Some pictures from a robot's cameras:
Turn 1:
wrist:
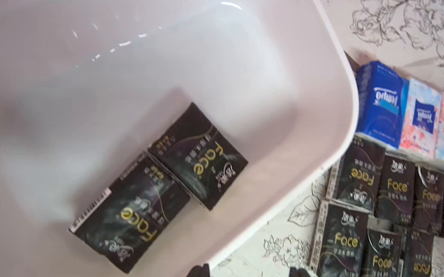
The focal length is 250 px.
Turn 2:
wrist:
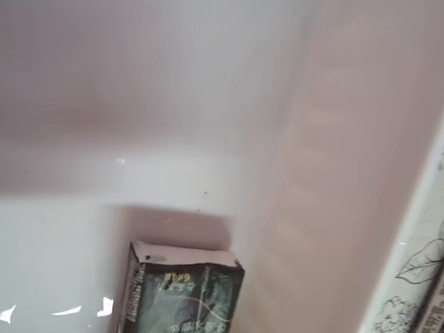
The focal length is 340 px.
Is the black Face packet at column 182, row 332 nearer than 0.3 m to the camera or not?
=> yes
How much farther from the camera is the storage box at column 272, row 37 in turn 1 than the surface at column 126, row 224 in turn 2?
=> 0.084 m
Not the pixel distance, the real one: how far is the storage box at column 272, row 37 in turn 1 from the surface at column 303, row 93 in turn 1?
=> 0.056 m
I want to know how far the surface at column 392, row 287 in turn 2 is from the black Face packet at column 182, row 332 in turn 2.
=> 0.140 m
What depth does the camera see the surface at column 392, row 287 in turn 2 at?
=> 0.208 m
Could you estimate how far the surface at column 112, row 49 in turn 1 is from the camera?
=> 0.199 m
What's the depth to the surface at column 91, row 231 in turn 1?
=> 0.167 m
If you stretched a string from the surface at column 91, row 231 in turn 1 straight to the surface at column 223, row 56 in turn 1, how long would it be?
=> 0.157 m
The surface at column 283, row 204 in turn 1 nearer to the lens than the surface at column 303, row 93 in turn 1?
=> yes
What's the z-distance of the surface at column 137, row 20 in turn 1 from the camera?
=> 0.191 m
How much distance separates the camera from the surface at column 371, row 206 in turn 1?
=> 0.224 m
